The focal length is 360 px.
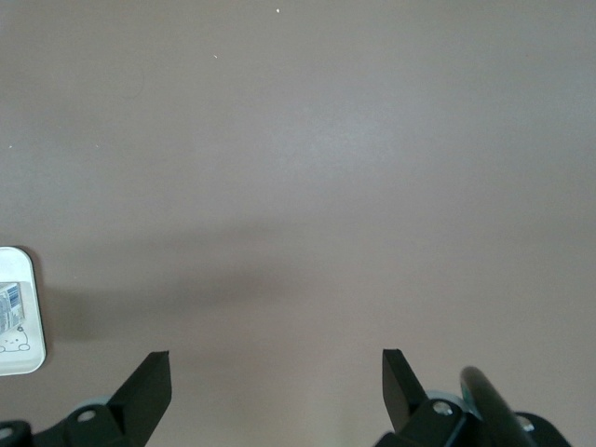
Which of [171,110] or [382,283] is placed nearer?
[171,110]

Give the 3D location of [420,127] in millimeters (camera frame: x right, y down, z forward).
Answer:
(202, -164, 604)

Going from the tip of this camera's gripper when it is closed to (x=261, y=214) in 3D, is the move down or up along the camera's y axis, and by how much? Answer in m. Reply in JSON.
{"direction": "up", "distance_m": 0.077}

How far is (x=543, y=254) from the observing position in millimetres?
643

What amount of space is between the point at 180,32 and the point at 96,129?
207 mm

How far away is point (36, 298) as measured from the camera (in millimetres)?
600

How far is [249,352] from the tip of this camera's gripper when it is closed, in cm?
51.2

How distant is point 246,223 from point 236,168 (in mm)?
95

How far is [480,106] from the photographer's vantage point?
0.604 meters

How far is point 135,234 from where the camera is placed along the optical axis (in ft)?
1.982

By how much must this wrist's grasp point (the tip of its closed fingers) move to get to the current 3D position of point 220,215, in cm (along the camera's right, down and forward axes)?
(-12.4, -7.6, 44.3)

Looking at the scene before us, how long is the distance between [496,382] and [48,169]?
34.50 inches

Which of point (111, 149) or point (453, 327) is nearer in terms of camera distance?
point (111, 149)

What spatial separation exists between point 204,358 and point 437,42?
0.670m

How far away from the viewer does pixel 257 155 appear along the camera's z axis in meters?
0.597

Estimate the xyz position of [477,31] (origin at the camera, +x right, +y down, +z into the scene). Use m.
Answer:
(0.291, -0.319, 0.588)

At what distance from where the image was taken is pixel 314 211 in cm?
61.4

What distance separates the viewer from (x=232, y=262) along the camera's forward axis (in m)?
0.618

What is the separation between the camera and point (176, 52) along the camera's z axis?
0.571 m

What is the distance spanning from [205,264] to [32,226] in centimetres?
29.2

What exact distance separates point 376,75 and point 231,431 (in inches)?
26.73

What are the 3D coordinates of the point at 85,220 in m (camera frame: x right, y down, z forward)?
(-0.359, -0.008, 0.597)

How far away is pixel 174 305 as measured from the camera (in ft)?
2.046

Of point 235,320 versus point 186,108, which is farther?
point 235,320

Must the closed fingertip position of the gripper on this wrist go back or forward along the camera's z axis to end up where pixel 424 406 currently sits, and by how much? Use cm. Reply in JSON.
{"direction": "back", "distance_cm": 5.9}
